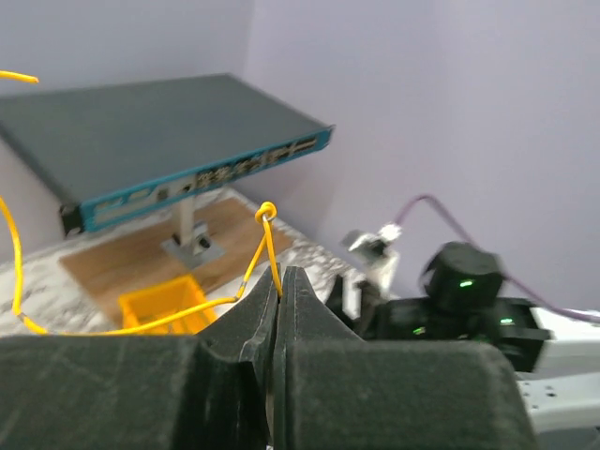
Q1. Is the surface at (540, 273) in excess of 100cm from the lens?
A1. No

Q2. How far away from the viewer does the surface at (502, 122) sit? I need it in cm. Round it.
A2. It's 65cm away.

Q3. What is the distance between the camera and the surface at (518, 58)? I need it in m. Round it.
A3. I'd say 0.61m.

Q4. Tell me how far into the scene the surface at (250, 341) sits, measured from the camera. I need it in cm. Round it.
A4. Approximately 8cm.

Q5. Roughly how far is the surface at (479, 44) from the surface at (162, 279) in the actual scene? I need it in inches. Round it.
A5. Just about 28in.

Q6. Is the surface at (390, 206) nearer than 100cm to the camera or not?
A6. Yes

